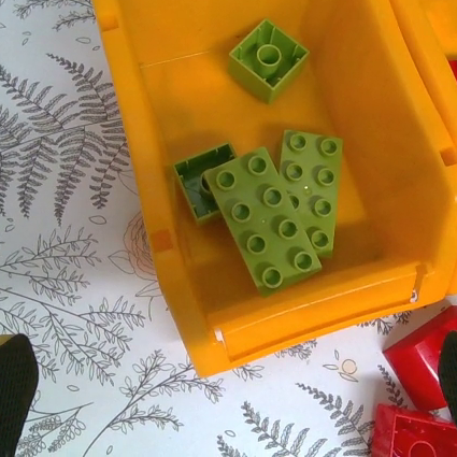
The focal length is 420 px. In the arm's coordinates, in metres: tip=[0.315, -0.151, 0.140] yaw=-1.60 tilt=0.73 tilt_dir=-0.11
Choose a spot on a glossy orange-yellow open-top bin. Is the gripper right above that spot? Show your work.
Glossy orange-yellow open-top bin: at (176, 2)
Going straight down, the gripper lands at: (222, 337)
Gap right in the picture ≈ -0.021 m
Gap up in the picture ≈ 0.152 m
Picture right, in the arm's axes = (cos(yaw), sin(yaw)) = (cos(-1.60), sin(-1.60)) = (-0.029, -1.000)
Picture up, in the arm's axes = (-sin(yaw), cos(yaw)) = (1.000, -0.029)
Move = gap right × picture right + gap up × picture up = -0.021 × (-0.029, -1.000) + 0.152 × (1.000, -0.029) = (0.153, 0.017) m
Goal = tip + move = (0.315, -0.151) + (0.153, 0.017) = (0.468, -0.134) m
Distance to move = √(0.153² + 0.017²) = 0.154 m
Lined up (within 0.02 m)? 0.154 ≥ 0.02, so no
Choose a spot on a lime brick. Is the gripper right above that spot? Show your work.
Lime brick: at (248, 188)
Going straight down, the gripper lands at: (222, 337)
Gap right in the picture ≈ 0.013 m
Gap up in the picture ≈ 0.064 m
Picture right, in the arm's axes = (cos(yaw), sin(yaw)) = (cos(-1.60), sin(-1.60)) = (-0.029, -1.000)
Picture up, in the arm's axes = (-sin(yaw), cos(yaw)) = (1.000, -0.029)
Move = gap right × picture right + gap up × picture up = 0.013 × (-0.029, -1.000) + 0.064 × (1.000, -0.029) = (0.064, -0.015) m
Goal = tip + move = (0.315, -0.151) + (0.064, -0.015) = (0.379, -0.166) m
Distance to move = √(0.064² + (-0.015)²) = 0.066 m
Lined up (within 0.02 m)? 0.066 ≥ 0.02, so no
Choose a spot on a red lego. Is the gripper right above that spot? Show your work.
Red lego: at (413, 357)
Going straight down, the gripper lands at: (222, 337)
Gap right in the picture ≈ 0.094 m
Gap up in the picture ≈ -0.012 m
Picture right, in the arm's axes = (cos(yaw), sin(yaw)) = (cos(-1.60), sin(-1.60)) = (-0.029, -1.000)
Picture up, in the arm's axes = (-sin(yaw), cos(yaw)) = (1.000, -0.029)
Move = gap right × picture right + gap up × picture up = 0.094 × (-0.029, -1.000) + (-0.012) × (1.000, -0.029) = (-0.015, -0.094) m
Goal = tip + move = (0.315, -0.151) + (-0.015, -0.094) = (0.300, -0.245) m
Distance to move = √((-0.015)² + (-0.094)²) = 0.095 m
Lined up (within 0.02 m)? 0.095 ≥ 0.02, so no
